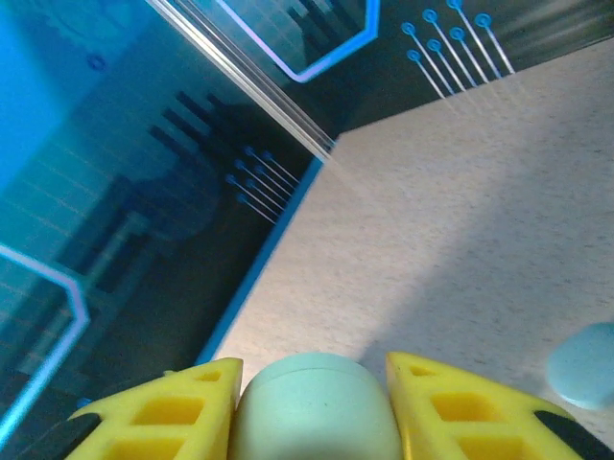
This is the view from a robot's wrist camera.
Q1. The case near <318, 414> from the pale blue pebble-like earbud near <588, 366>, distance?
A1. Approximately 24.4 cm

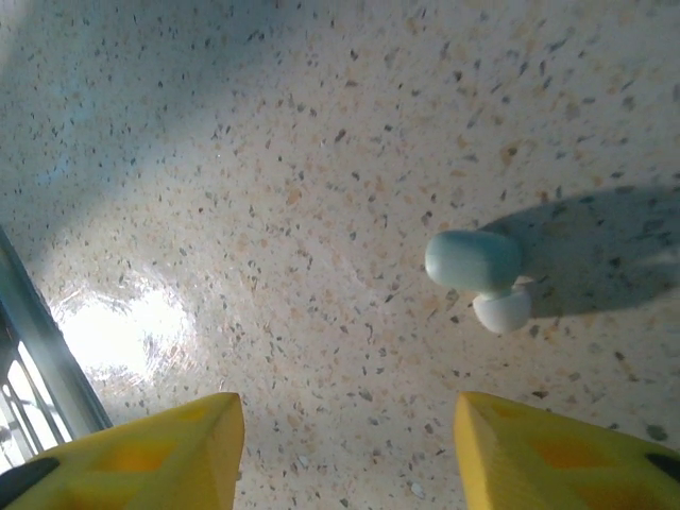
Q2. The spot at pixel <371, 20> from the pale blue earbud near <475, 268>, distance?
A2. Approximately 7.2 cm

